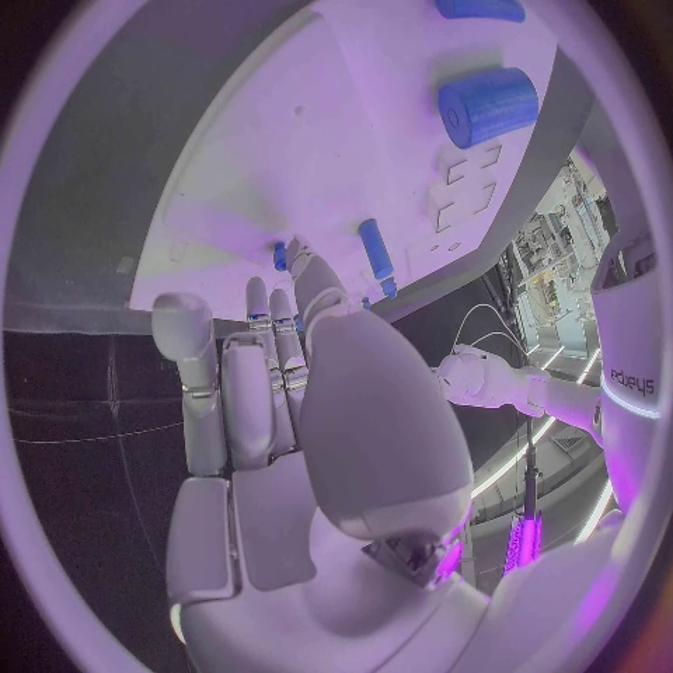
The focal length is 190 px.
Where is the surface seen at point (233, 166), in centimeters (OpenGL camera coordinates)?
(-5.2, 7.3, -7.9)

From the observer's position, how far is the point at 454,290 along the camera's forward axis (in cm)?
69.1

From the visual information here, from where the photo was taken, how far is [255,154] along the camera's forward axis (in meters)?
0.08

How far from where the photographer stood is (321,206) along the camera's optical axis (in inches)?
5.14

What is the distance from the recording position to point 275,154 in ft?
0.27

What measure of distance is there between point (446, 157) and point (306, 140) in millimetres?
108

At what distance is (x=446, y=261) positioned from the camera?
0.32 meters

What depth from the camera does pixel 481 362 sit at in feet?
1.11

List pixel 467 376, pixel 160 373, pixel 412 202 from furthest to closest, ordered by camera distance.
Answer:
pixel 160 373 → pixel 467 376 → pixel 412 202

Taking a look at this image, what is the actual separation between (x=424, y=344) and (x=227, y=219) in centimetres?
79.6

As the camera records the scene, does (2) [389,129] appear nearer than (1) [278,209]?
Yes

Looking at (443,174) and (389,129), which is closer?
(389,129)

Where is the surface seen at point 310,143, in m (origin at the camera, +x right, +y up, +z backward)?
(-0.011, 0.085, -0.085)

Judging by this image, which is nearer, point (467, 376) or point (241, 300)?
point (241, 300)

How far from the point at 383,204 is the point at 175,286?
7.71 inches

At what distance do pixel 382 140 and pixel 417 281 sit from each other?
13.42 inches

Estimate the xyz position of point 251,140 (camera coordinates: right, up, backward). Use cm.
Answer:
(-4.0, 7.9, -7.1)

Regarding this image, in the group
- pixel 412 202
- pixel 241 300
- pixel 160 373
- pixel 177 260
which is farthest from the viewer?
pixel 160 373

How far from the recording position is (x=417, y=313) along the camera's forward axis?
0.76 meters

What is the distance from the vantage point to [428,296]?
0.59 meters

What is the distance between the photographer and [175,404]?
53.8 centimetres

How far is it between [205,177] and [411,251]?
24.0 cm

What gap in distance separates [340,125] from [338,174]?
1.20 inches
